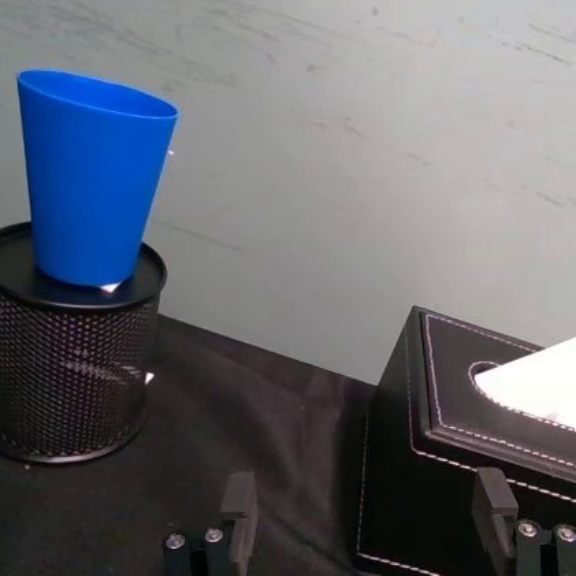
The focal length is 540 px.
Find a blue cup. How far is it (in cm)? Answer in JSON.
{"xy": [97, 134], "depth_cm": 20.5}
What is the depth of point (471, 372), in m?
0.292
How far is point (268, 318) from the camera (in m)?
0.711
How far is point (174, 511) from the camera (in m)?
0.269
